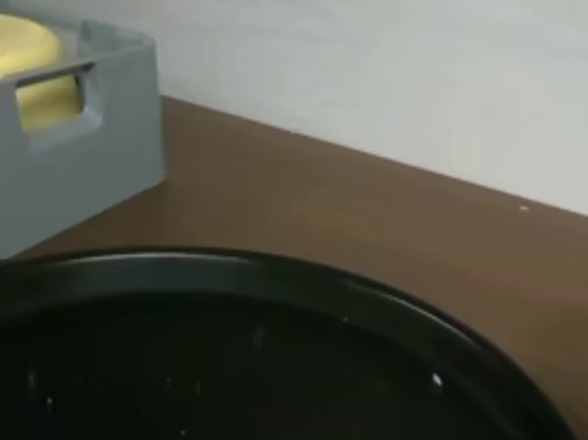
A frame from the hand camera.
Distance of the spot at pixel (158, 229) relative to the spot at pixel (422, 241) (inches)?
Close to 7.0 inches.

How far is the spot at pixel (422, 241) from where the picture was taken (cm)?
Looks like 54.1 centimetres.

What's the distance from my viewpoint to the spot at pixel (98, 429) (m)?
Close to 0.357 metres.

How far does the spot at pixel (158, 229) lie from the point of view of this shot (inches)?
Its depth is about 21.0 inches.

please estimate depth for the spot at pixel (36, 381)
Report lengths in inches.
Estimated at 15.1 inches.

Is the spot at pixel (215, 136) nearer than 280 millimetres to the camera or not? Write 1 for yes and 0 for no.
0

